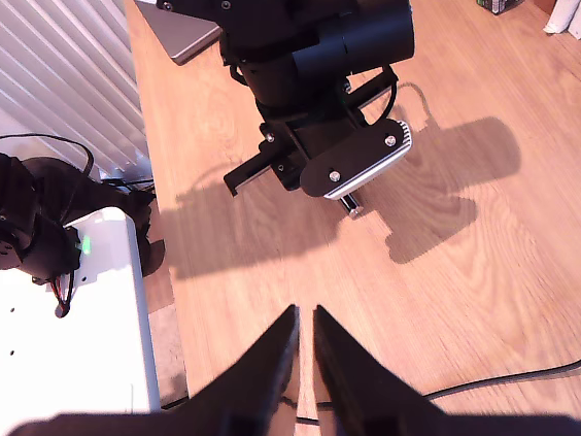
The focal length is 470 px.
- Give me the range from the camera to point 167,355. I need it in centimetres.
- It's roughly 125.2 cm from the lens.
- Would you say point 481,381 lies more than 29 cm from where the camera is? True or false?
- true
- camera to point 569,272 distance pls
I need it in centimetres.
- 37.5 cm.
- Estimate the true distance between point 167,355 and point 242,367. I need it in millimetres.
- Somewhere around 1246 mm.
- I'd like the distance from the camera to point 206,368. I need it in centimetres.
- Estimated at 43.7 cm.
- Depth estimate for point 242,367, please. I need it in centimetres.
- Point 242,367 sits about 9.4 cm away.
